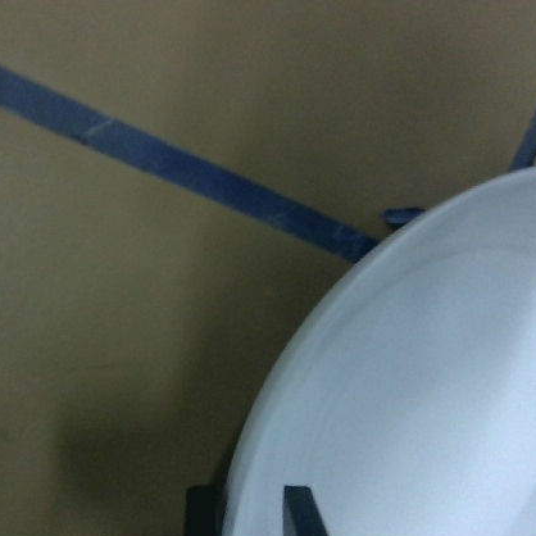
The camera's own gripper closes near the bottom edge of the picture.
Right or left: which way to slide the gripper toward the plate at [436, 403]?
right
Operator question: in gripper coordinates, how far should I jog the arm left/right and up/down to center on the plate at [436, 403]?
65 millimeters to the right and 22 millimeters up
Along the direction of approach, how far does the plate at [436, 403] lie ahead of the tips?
40 millimeters
